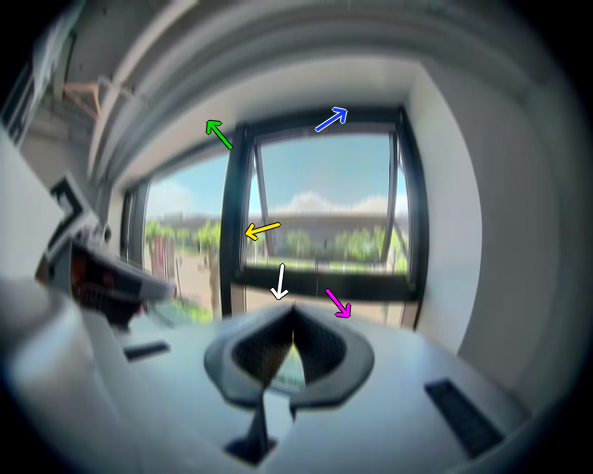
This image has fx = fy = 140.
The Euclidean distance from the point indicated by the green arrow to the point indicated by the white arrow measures 109.1 cm.
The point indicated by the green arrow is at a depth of 62.5 cm.
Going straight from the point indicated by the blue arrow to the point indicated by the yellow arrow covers 80.9 cm.
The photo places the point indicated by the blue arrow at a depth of 54.6 cm.
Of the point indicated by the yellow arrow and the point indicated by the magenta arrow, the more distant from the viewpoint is the point indicated by the yellow arrow.
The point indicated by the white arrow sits 68.6 cm from the camera.
